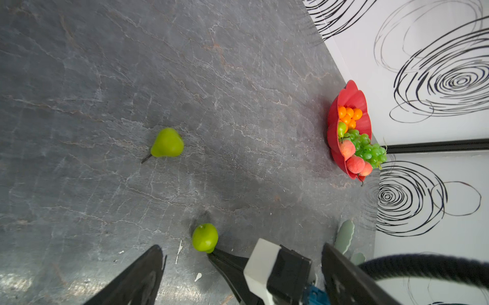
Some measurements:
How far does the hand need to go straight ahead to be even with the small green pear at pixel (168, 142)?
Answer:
4.1 in
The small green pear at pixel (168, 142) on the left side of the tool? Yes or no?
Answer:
yes
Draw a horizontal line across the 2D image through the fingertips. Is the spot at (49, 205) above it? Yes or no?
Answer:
yes
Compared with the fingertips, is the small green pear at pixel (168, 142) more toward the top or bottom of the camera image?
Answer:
top
